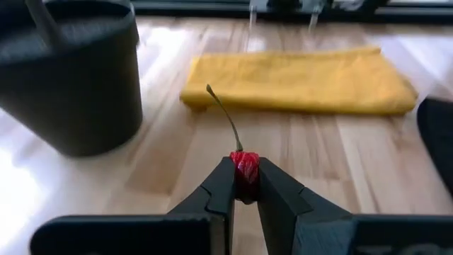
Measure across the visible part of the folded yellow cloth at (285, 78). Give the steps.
Actual size ≈ 23.5 cm
Endpoints: (187, 76), (408, 81)
Size in pixels = √((408 − 187)² + (81 − 76)²) = 221 px
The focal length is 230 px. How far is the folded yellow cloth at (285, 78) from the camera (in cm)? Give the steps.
Distance = focal length × actual size ÷ size in pixels = 230 × 23.5 ÷ 221 = 24.5 cm
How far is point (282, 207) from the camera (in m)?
0.069
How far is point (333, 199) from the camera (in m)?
0.161
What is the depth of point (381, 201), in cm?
15.8
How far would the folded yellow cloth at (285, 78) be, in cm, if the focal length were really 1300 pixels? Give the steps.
Distance = focal length × actual size ÷ size in pixels = 1300 × 23.5 ÷ 221 = 138.2 cm
